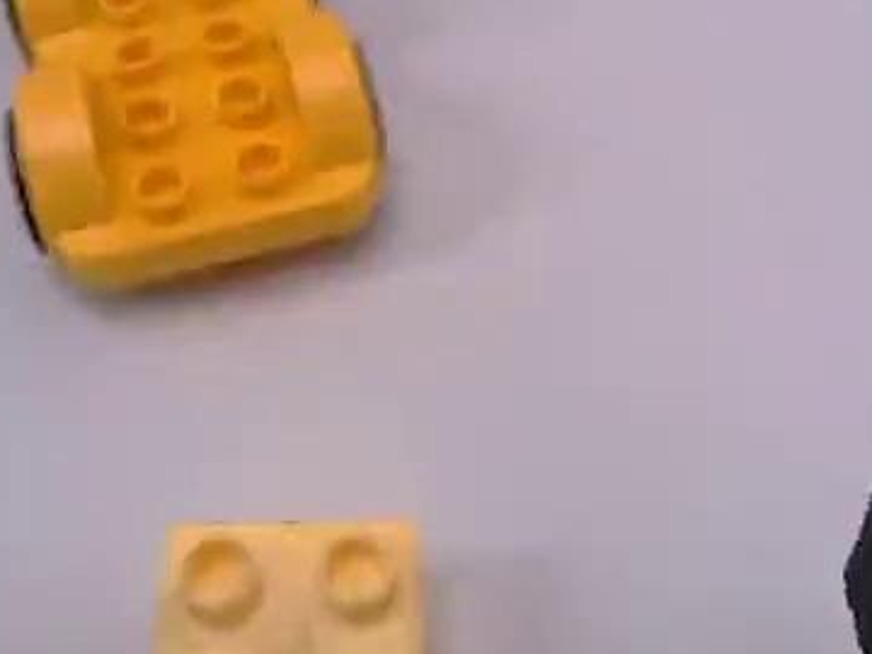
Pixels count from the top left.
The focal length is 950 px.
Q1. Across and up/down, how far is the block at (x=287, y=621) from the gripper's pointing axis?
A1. 14mm left, 20mm down

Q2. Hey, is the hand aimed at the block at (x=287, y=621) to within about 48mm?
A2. Yes

